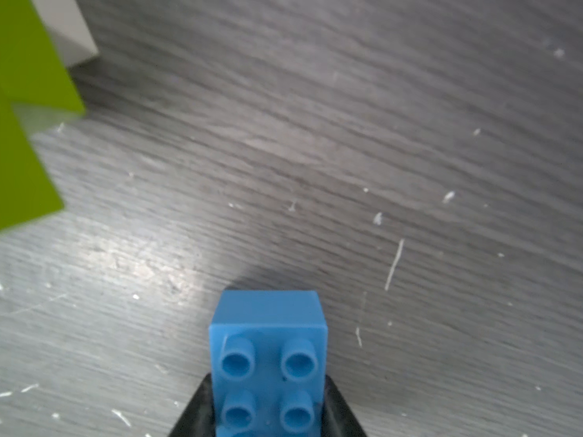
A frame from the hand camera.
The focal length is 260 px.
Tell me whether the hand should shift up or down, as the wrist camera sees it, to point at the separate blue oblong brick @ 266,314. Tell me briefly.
It's up.
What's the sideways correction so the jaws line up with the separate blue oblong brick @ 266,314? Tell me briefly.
0.4 inches left, approximately.
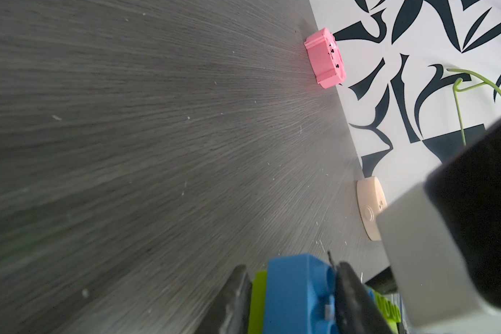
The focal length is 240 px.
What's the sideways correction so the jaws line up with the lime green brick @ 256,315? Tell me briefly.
0.4 inches left, approximately.
